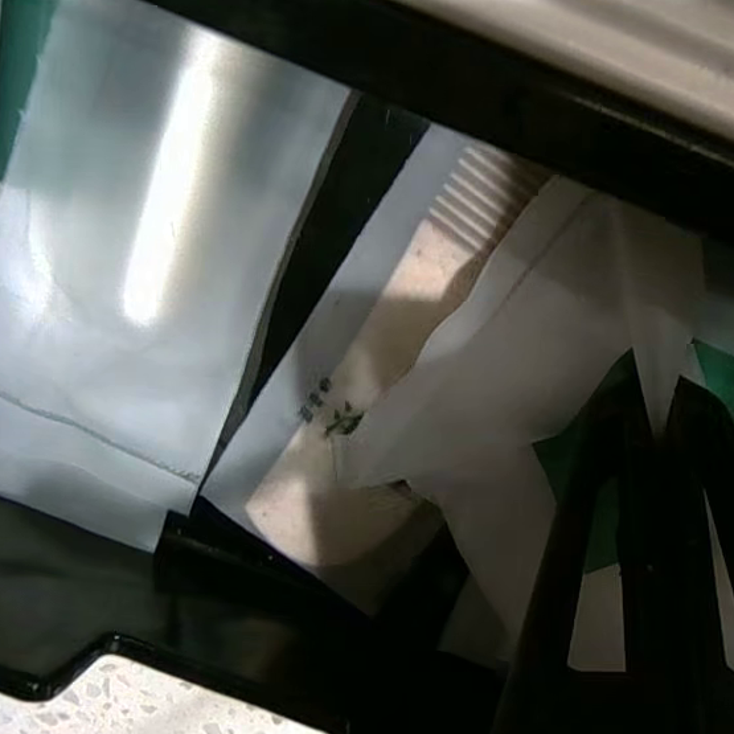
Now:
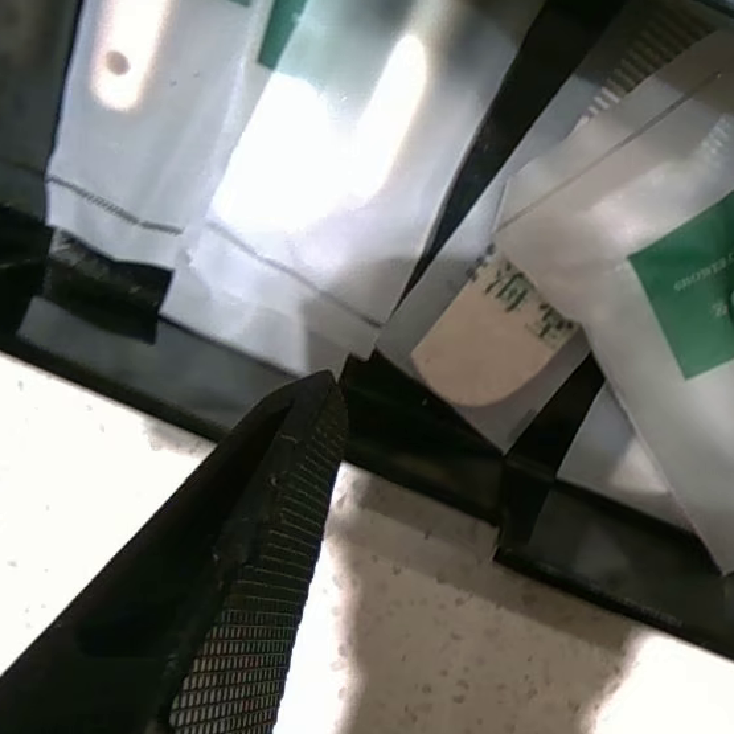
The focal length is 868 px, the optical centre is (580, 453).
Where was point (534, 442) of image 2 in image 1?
[403, 606]
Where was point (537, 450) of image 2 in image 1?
[407, 615]
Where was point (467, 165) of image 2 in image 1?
[283, 283]
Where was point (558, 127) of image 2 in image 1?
[393, 233]
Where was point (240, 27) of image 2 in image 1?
out of view
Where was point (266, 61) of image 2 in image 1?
out of view
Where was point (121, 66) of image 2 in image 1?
out of view
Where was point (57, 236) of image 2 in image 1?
out of view
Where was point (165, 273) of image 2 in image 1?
out of view
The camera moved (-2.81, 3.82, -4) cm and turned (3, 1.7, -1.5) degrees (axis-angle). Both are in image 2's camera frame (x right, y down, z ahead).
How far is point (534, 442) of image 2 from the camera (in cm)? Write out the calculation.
In image 1: (403, 606)
Lens distortion: small
Corrected for the turn = (403, 606) rotated by (-3, -1.7, 1.5) degrees = (369, 649)
Parallax in y = 649 - 442 = 207 px
Pixels from centre = 649 - 453 = 196 px
Depth = (focal length · move down - pixels from centre · move ahead) / parallax = (868 · 3.82 - 196 · (-4)) / 207 = (3315.76 - (-784)) / 207 = 4099.76 / 207 = 19.8 cm
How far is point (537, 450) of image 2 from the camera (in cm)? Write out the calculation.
In image 1: (407, 615)
Lens distortion: small
Corrected for the turn = (407, 615) rotated by (-3, -1.7, 1.5) degrees = (373, 659)
Parallax in y = 659 - 450 = 209 px
Pixels from centre = 659 - 453 = 206 px
Depth = (focal length · move down - pixels from centre · move ahead) / parallax = (868 · 3.82 - 206 · (-4)) / 209 = (3315.76 - (-824)) / 209 = 4139.76 / 209 = 19.8 cm
